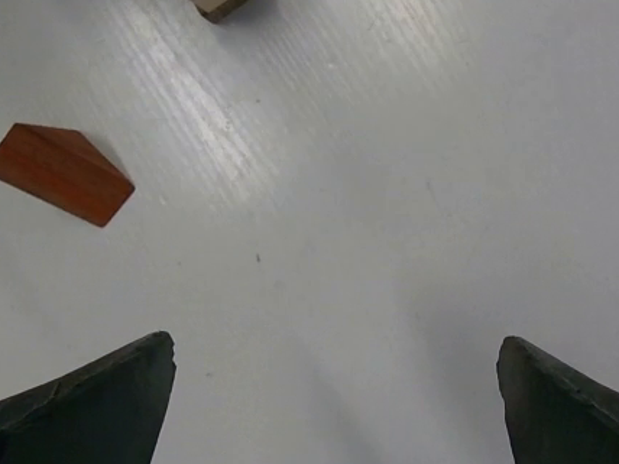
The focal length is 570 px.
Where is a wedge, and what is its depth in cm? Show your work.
Location: (58, 172)
Endpoints: (48, 201), (80, 132)
Size in pixels = √((80 - 48)² + (201 - 132)²) = 76 px
Actual size ≈ 3.8 cm
Depth = focal length · actual size / size in pixels = 570 · 3.8 / 76 = 28.5 cm
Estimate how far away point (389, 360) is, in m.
0.28
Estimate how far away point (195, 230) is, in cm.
28.3
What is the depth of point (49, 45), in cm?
27.7
